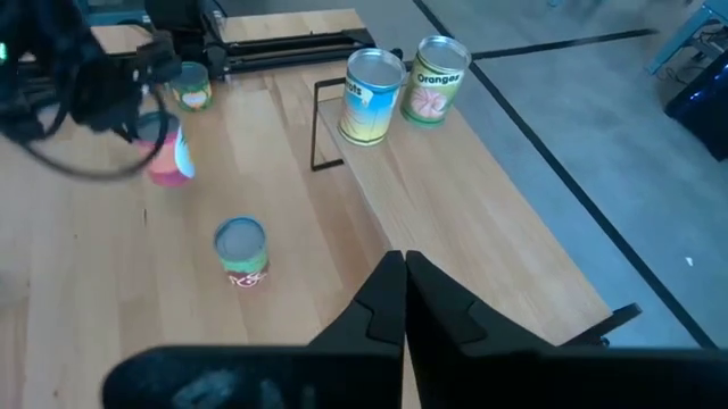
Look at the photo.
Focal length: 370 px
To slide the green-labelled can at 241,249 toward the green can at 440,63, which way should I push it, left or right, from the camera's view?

Right.

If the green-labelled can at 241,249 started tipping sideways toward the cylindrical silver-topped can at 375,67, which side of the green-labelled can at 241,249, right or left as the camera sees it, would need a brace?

Right.

